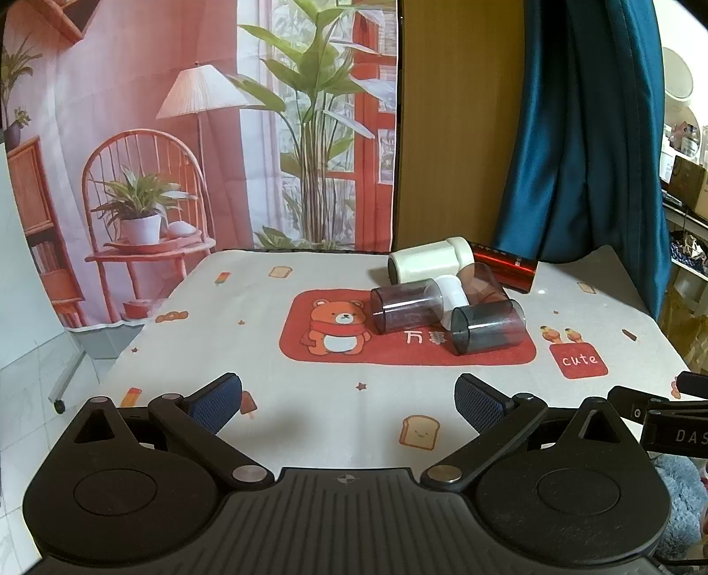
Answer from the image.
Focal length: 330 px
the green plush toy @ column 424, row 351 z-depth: Not in view.
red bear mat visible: Yes.
